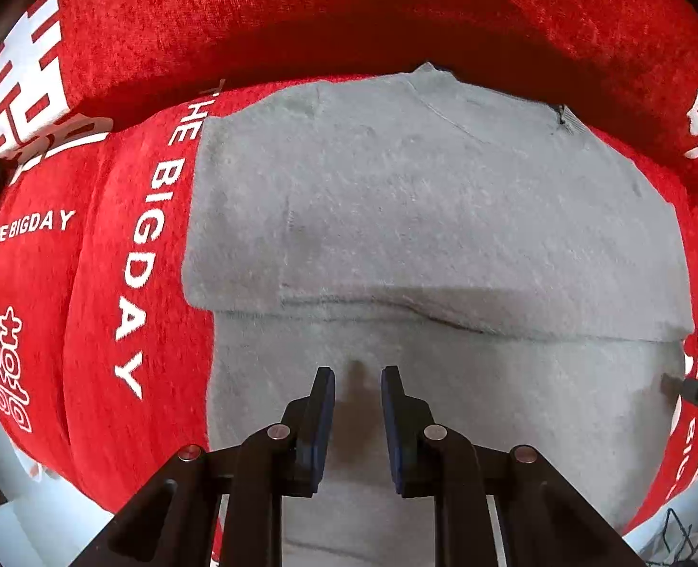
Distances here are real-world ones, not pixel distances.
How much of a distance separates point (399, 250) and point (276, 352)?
9.2 centimetres

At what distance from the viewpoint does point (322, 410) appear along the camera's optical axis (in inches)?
3.54

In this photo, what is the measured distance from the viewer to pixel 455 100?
0.659ft

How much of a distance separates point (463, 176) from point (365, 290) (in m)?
0.107

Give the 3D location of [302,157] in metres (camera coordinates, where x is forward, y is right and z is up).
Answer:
(0.188, -0.032, 0.086)

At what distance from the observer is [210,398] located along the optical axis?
0.501 feet

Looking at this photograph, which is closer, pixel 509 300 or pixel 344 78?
pixel 509 300

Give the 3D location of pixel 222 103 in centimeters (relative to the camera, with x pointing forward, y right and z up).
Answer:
(22.6, -12.1, 17.3)

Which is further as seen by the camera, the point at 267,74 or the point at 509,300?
the point at 267,74

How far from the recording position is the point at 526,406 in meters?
0.147

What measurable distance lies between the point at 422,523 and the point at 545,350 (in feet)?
0.447

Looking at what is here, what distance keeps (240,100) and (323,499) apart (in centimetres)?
32.4

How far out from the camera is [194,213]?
17.0 cm

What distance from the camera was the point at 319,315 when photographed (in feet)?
0.531

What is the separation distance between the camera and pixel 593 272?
166 millimetres

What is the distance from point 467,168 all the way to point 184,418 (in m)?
0.260

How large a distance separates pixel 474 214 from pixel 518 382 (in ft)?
0.363

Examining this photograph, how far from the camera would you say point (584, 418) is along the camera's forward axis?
0.141m

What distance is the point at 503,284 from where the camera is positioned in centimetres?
16.5

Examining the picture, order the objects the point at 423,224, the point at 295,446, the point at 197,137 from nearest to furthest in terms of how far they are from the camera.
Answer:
1. the point at 295,446
2. the point at 423,224
3. the point at 197,137

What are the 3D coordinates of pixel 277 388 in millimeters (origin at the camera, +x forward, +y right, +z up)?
(155, -40, -59)

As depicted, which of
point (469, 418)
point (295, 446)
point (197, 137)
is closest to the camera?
point (295, 446)

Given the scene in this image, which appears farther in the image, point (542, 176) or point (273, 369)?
point (542, 176)
